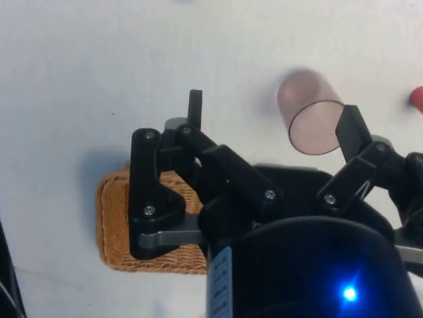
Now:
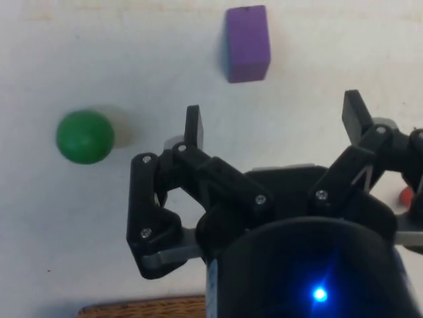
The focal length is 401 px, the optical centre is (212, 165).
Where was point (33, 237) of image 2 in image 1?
[112, 76]
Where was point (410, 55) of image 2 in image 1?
out of view
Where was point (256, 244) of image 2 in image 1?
on the gripper
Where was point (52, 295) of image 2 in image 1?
[108, 141]
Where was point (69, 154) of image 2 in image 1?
out of view
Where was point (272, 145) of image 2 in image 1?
[326, 25]
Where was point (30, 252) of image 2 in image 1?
[104, 91]
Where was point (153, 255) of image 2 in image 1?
moved
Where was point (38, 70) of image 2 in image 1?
out of view
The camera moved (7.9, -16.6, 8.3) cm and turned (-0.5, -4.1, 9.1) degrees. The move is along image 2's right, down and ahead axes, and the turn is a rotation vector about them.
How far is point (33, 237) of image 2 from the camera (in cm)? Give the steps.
Match in image 1: (112, 76)
Lens distortion: small
Corrected for the turn = (112, 76) rotated by (0.5, 4.1, -9.1) degrees = (129, 88)
Parallax in y = 88 - 237 = -149 px
Pixels from centre = 88 - 165 = -77 px
Depth = (focal length * move down - pixels from centre * move ahead) / parallax = (401 * (-16.6) - (-77) * 8.3) / (-149) = (-6656.6 - (-639.1)) / (-149) = -6017.5 / (-149) = 40.4 cm
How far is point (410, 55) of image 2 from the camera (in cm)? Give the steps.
Match in image 1: out of view, so can't triangulate
Estimated depth: about 32.5 cm
